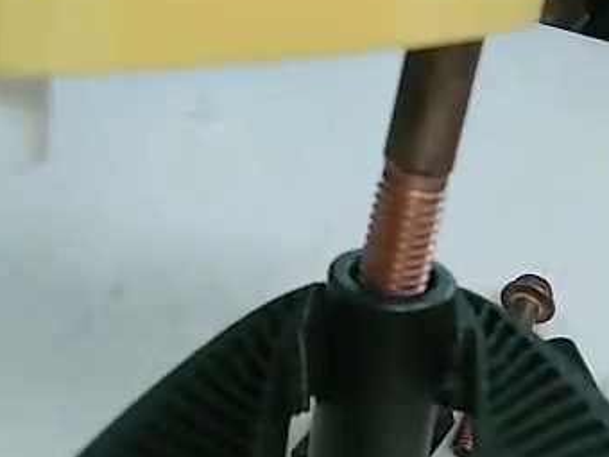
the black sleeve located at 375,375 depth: 5in
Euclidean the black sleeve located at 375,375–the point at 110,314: 8in
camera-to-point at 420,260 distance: 5in
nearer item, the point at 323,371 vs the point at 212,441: the point at 212,441
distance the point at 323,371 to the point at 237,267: 8in
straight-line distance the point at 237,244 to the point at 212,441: 10in
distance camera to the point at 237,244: 14in
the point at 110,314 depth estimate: 13in
